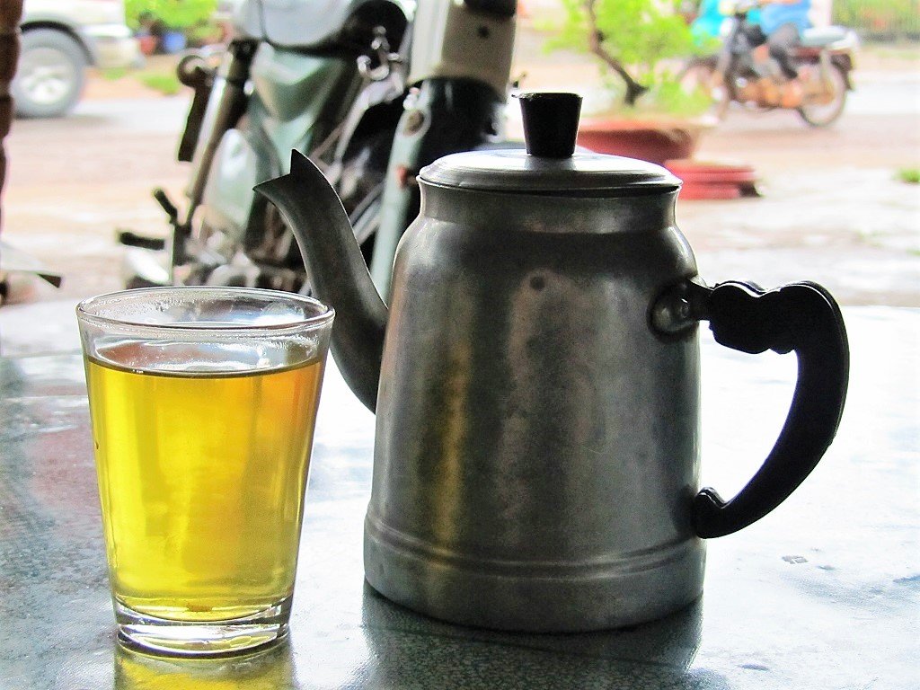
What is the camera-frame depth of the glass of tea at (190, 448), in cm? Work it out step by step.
Edges: (204, 286), (204, 657)
Real size across the line of sight ≈ 18.0 cm
Size in pixels = 657 - 286 = 371 px
Focal length ≈ 1240 px
Depth = focal length × real size / size in pixels = 1240 × 18.0 / 371 = 60.2 cm
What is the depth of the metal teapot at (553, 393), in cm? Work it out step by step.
Edges: (333, 360), (851, 360)
Real size across the line of sight ≈ 26.3 cm
Size in pixels = 851 - 333 = 518 px
Depth = focal length × real size / size in pixels = 1240 × 26.3 / 518 = 63.0 cm
